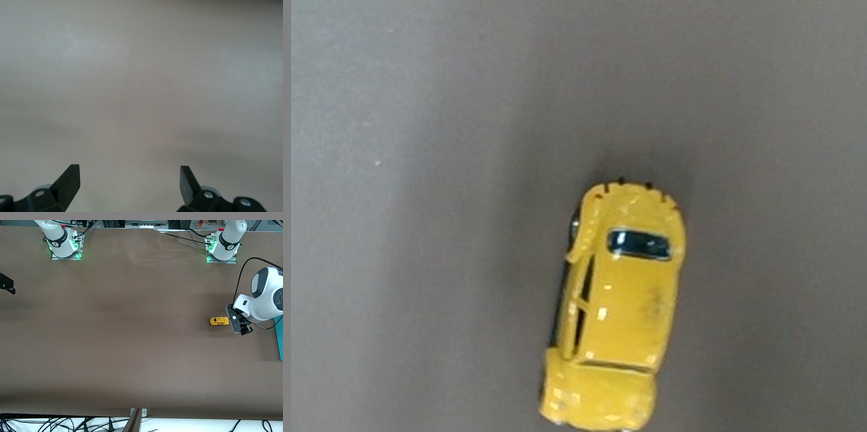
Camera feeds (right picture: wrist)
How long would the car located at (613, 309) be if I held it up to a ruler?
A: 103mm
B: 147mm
A
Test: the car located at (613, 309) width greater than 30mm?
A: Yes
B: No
A
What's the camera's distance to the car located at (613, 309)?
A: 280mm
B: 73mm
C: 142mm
A
